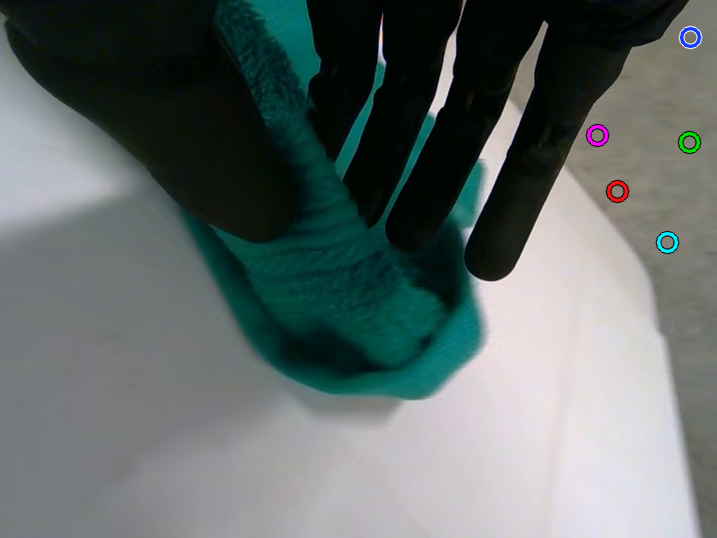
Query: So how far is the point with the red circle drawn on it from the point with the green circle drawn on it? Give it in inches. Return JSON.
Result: {"result_in": 3.4}
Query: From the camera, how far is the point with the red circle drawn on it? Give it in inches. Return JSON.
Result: {"result_in": 21.7}
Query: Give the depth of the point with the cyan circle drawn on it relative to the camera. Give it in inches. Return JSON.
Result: {"result_in": 21.4}
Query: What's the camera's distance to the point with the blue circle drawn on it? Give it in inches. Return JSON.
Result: {"result_in": 18.2}
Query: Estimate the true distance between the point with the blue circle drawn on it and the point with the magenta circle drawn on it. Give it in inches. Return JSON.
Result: {"result_in": 4.9}
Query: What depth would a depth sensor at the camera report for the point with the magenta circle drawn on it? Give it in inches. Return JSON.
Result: {"result_in": 21.3}
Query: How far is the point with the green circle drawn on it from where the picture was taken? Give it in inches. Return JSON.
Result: {"result_in": 19.8}
